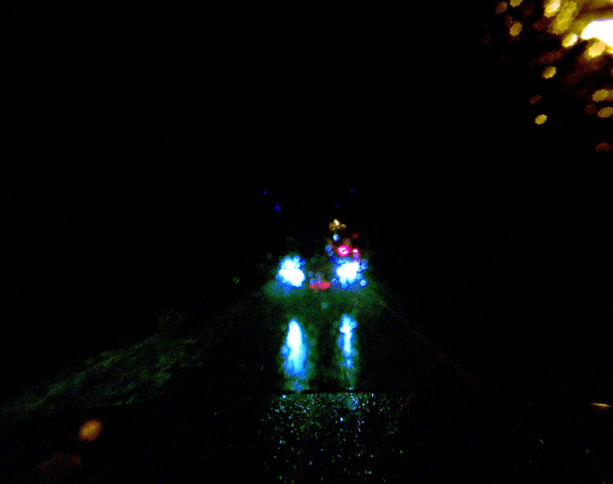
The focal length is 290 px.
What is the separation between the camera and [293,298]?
25.1 ft

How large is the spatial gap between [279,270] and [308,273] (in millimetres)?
10174

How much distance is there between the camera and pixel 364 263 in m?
22.4

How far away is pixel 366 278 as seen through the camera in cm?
1321

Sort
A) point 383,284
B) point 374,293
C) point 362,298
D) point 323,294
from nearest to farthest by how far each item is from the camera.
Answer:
point 323,294, point 362,298, point 374,293, point 383,284

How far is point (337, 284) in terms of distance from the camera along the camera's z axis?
7876 mm

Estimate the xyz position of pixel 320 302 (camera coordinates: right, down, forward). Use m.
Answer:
(0.38, 1.63, 7.80)

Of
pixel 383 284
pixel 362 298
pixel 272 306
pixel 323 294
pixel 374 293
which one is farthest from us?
pixel 383 284

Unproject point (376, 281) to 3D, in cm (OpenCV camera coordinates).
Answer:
(304, 169, 1240)

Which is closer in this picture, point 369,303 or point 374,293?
point 369,303

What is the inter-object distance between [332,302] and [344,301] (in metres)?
0.43

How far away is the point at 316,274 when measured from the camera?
7.64m

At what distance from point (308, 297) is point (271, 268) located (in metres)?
11.7

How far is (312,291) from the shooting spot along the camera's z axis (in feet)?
25.5

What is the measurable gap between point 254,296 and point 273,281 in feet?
11.6

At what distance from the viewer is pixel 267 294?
10.1m

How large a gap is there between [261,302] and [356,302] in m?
2.80

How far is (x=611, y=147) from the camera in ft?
32.3

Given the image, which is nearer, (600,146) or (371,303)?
(371,303)

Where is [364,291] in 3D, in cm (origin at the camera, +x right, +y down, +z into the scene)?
(196, 169, 978)

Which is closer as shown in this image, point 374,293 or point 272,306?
point 272,306

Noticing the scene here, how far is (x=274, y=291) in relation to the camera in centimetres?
1072

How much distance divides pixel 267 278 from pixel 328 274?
22.5 ft
